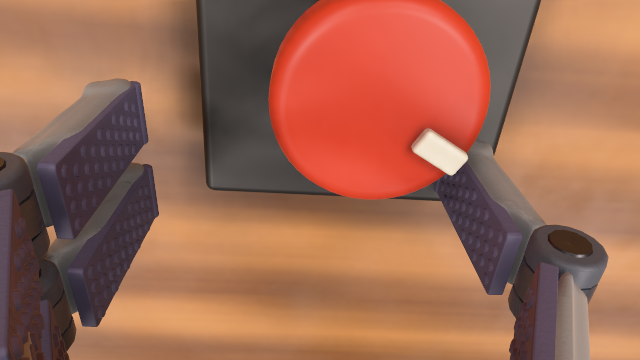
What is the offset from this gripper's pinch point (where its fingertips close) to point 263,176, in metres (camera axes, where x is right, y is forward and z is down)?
(-0.011, 0.013, 0.000)

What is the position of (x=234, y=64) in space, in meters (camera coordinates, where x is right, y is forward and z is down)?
(-0.023, 0.127, -0.031)

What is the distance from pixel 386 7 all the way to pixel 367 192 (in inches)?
1.62

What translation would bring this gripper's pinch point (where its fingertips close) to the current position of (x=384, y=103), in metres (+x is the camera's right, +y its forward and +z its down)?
(0.020, -0.034, -0.015)

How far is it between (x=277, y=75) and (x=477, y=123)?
0.044 meters

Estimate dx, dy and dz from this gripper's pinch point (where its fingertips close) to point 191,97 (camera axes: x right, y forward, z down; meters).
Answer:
(-0.037, 0.029, -0.028)

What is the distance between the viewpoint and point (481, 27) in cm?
12.4

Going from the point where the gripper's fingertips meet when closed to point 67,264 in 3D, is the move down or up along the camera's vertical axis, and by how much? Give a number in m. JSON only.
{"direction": "down", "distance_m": 0.020}

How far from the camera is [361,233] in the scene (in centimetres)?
19.4

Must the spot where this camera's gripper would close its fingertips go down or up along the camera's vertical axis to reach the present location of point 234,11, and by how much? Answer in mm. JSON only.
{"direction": "up", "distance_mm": 42}

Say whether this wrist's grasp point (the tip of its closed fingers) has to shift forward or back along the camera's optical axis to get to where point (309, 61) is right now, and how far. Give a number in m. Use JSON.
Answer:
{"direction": "back", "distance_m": 0.039}

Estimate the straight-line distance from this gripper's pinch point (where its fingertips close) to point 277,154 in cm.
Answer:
1.3

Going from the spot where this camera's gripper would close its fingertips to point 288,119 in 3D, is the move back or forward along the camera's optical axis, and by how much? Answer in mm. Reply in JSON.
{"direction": "back", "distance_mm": 33}

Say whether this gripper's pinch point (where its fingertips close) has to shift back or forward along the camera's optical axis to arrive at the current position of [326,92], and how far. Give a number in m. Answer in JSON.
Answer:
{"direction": "back", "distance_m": 0.036}

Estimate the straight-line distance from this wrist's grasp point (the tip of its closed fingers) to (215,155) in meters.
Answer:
0.027

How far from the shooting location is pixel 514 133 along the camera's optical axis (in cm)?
17.2

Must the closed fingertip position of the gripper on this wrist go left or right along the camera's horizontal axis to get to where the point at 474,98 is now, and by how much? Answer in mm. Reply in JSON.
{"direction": "right", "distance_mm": 39}

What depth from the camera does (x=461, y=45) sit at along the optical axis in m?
0.093

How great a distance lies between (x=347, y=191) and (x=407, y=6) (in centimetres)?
4.2

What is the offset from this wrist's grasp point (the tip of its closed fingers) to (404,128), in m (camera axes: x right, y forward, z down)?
(0.025, -0.031, -0.010)
